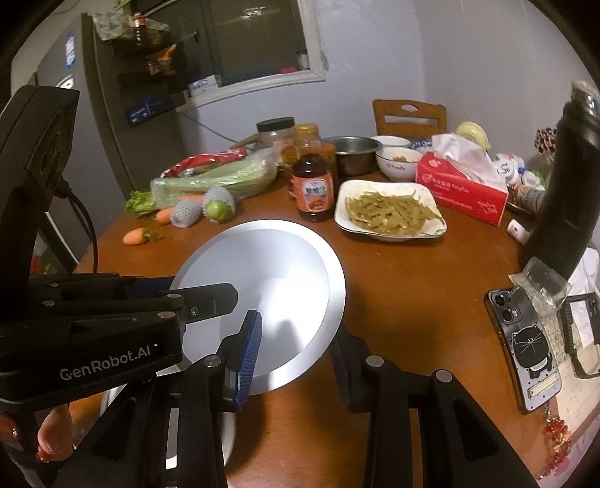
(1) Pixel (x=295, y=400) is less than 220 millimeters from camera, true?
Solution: yes
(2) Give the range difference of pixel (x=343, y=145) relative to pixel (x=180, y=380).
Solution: It's 469 millimeters deeper.
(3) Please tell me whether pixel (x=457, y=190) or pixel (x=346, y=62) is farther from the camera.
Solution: Pixel (x=346, y=62) is the more distant one.
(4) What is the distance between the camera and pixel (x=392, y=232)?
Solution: It's about 303 millimeters away.
